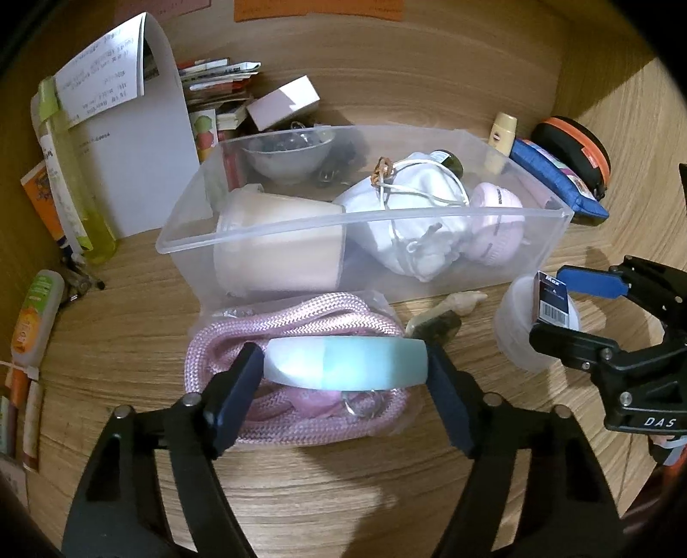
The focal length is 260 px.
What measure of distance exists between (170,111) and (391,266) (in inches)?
8.72

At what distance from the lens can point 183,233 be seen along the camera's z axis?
0.392 feet

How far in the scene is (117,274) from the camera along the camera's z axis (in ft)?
0.611

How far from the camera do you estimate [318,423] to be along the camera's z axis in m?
0.099

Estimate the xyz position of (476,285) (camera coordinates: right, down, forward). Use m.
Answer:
(0.099, 0.006, 0.179)

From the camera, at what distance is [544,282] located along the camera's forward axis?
0.139 meters

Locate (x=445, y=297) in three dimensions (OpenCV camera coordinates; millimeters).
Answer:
(73, 14, 178)

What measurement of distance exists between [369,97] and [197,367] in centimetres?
35.2

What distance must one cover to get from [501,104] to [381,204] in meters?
0.355

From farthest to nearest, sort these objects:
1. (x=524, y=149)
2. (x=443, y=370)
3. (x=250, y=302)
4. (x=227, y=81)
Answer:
(x=524, y=149), (x=227, y=81), (x=250, y=302), (x=443, y=370)

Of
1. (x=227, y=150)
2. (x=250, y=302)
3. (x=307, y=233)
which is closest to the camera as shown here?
(x=307, y=233)

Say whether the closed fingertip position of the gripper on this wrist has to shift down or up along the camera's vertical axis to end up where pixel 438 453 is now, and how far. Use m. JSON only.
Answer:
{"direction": "down", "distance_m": 0.055}

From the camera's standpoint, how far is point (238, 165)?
9.06 inches

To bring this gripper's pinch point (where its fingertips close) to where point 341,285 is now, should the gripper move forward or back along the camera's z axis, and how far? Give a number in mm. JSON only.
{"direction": "forward", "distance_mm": 19}

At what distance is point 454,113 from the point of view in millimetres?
315

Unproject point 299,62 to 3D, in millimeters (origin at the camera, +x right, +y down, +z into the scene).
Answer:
(-53, -265, 241)

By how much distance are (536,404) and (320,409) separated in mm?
133

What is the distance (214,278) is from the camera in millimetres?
123

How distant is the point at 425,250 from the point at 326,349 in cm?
7.6

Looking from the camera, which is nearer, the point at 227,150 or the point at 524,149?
the point at 227,150

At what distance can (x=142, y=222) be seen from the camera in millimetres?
224

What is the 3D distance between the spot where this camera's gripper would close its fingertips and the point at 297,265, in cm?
4.7

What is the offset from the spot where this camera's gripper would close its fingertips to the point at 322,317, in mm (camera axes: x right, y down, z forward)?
(-11, -13, 10)

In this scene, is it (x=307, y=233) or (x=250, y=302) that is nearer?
(x=307, y=233)

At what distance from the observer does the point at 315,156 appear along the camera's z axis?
0.243m

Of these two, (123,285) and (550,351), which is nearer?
(550,351)

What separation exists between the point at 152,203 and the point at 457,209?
27.4 cm
